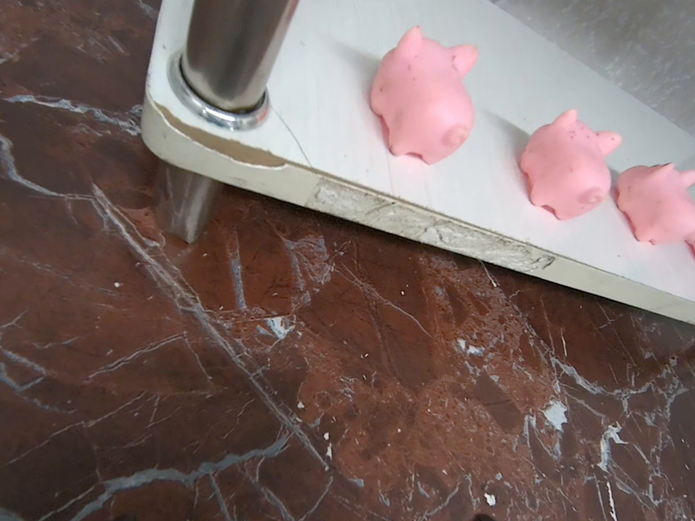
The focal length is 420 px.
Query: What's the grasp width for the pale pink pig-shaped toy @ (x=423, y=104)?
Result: 1.5 inches.
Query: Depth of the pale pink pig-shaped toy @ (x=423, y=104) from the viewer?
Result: 5.5 inches.
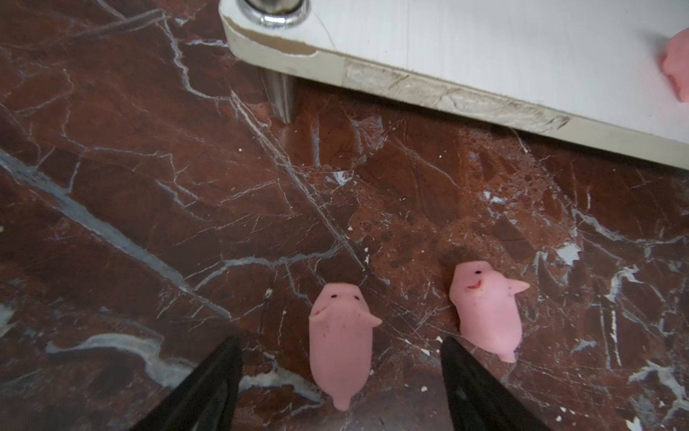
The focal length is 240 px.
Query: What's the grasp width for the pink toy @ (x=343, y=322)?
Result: 1.2 inches.
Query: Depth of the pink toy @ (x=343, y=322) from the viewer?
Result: 4.4 inches.
